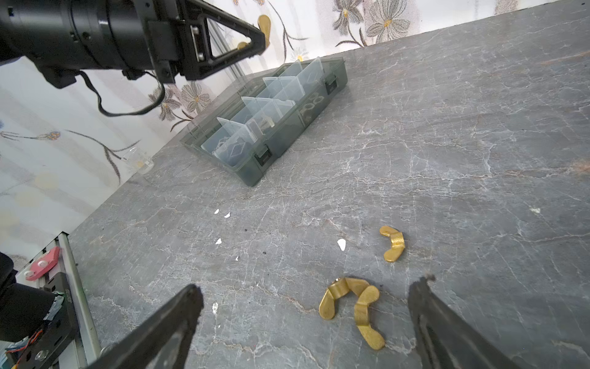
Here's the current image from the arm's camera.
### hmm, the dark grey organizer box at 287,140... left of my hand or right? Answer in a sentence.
The dark grey organizer box at 287,140 lies to the gripper's left.

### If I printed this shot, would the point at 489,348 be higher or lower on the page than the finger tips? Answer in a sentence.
In the shot, the point at 489,348 appears lower than the finger tips.

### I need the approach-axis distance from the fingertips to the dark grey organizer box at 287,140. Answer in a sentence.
The remaining forward travel before the fingers are even with the dark grey organizer box at 287,140 is 29.7 centimeters.

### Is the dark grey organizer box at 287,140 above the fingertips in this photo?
Yes.

